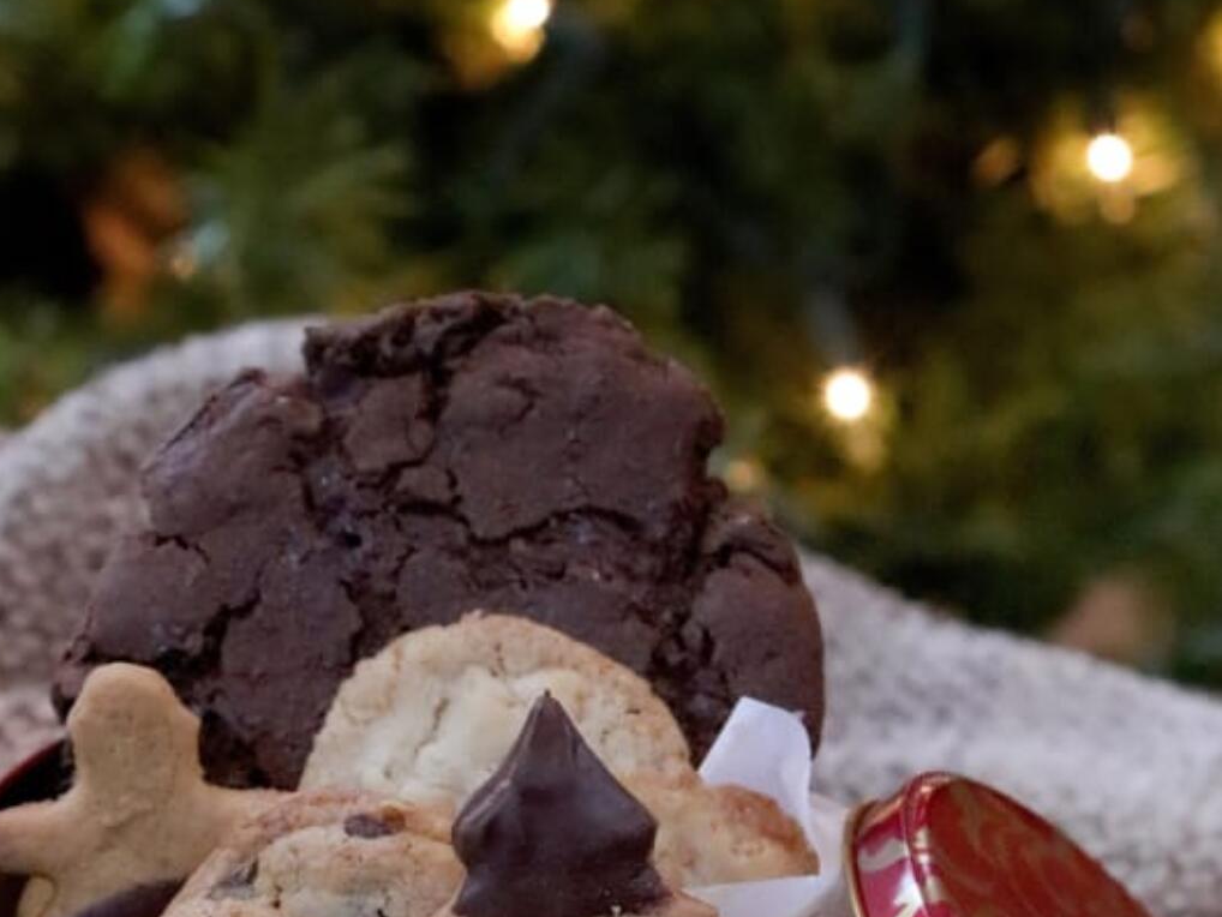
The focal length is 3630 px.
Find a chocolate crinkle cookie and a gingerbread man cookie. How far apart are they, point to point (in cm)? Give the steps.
Chocolate crinkle cookie: pixel (447, 528), depth: about 75.0 cm
Gingerbread man cookie: pixel (132, 805), depth: about 69.6 cm
Gap across the image: about 8.3 cm
Depth gap = 75.0 - 69.6 = 5.4 cm
Distance = sqrt(gap across the image^2 + depth gap^2) = sqrt(8.3^2 + 5.4^2) = 9.9 cm
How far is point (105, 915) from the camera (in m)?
0.70
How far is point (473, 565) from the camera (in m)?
0.75
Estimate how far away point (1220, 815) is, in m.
0.91
